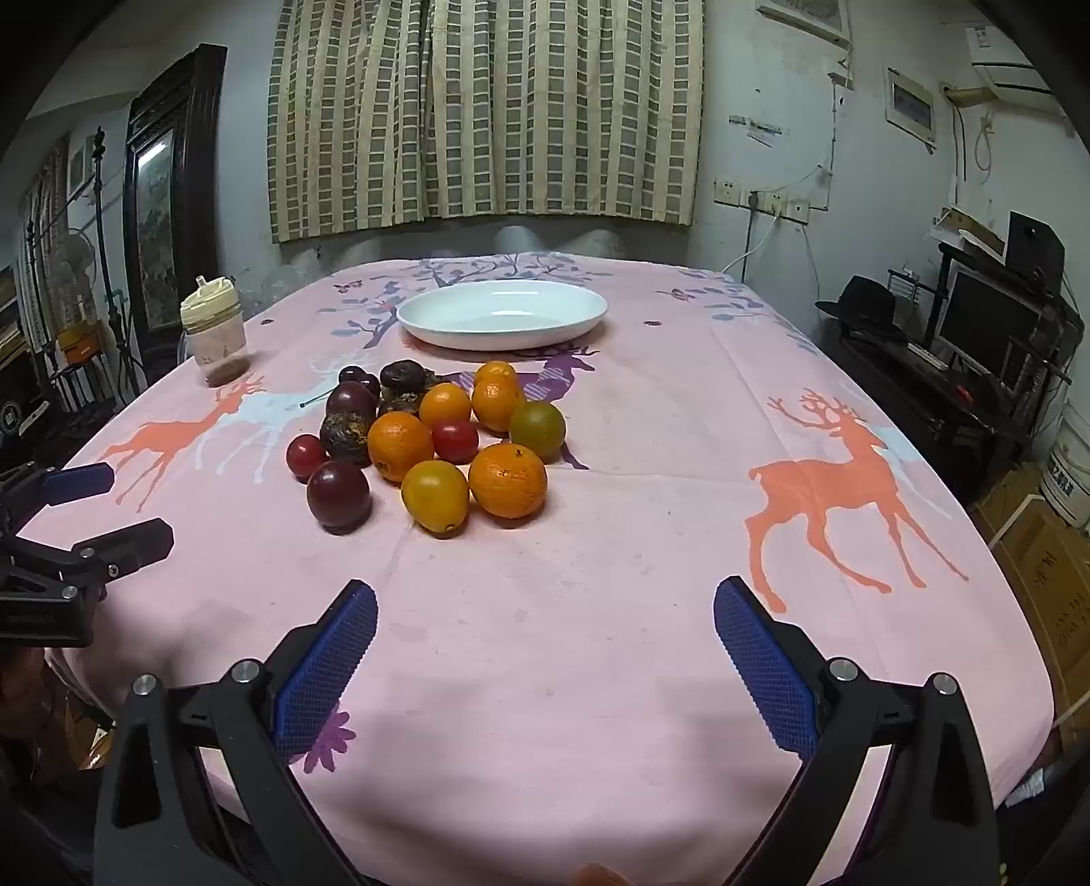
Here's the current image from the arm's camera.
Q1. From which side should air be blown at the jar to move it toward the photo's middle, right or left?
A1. left

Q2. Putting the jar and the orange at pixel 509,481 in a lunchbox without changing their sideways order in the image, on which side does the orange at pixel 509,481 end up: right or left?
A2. right

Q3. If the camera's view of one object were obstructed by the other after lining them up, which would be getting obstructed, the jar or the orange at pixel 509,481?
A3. the jar

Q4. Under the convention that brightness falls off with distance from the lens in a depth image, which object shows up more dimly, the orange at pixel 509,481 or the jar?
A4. the jar

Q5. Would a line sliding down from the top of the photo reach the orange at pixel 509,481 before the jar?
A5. no

